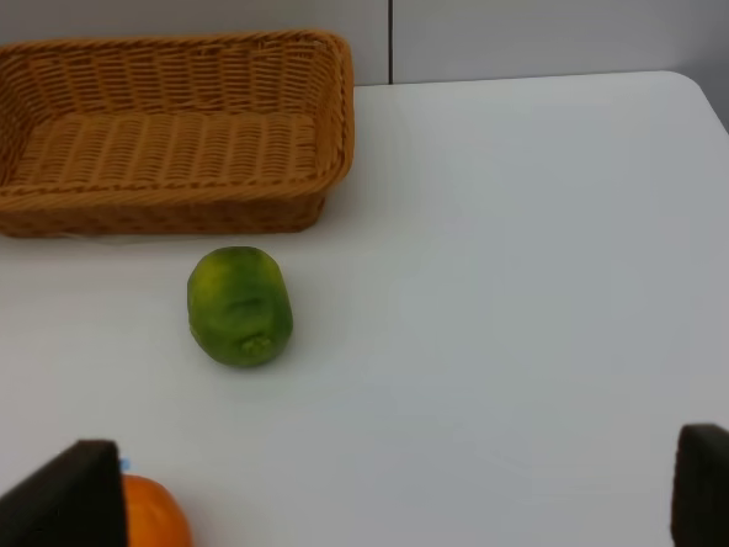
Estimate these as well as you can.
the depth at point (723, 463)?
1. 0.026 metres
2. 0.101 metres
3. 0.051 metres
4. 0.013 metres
2
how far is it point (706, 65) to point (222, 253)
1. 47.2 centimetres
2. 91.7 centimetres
1
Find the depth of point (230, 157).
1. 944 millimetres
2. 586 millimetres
2
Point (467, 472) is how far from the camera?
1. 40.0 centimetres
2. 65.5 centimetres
1
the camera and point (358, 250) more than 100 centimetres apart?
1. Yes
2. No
2
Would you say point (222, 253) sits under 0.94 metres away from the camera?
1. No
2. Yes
2
